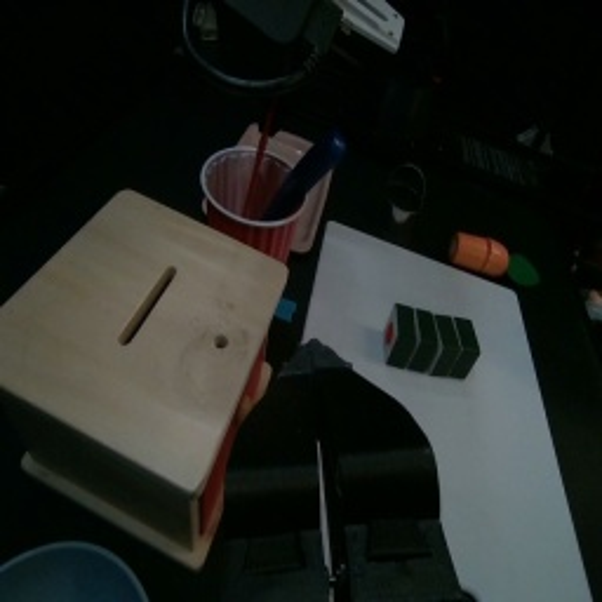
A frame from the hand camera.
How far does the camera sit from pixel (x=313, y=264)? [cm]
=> ~45 centimeters
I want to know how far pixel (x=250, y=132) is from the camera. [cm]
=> ~57 centimeters
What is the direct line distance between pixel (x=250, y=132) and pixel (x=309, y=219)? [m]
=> ~0.17 meters
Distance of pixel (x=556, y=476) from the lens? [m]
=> ~0.35 meters
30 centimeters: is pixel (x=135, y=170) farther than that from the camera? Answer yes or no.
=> yes
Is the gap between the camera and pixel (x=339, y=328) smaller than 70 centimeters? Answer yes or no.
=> yes
